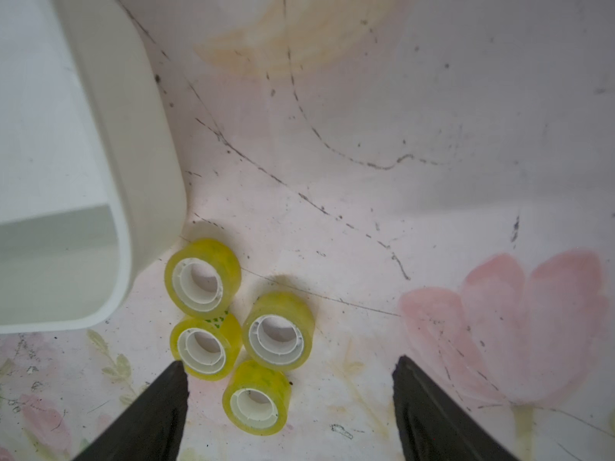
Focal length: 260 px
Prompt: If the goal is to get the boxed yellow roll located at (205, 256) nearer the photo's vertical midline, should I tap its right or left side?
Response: left

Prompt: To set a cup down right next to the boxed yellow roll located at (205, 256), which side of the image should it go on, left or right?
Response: left

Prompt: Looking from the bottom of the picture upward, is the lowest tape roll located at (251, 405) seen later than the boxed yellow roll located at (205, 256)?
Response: no

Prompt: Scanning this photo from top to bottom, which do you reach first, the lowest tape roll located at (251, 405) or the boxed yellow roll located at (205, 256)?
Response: the boxed yellow roll

